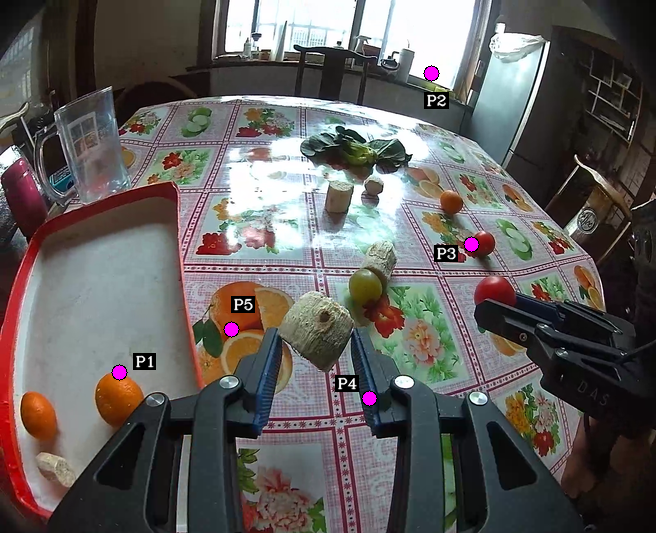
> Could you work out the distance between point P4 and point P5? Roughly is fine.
0.12 m
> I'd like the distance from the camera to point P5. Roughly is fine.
0.17 m
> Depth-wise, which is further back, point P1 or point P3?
point P3
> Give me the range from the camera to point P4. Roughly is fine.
0.08 m
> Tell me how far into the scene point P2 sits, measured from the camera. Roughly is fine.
1.23 m
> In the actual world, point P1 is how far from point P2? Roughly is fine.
2.06 m
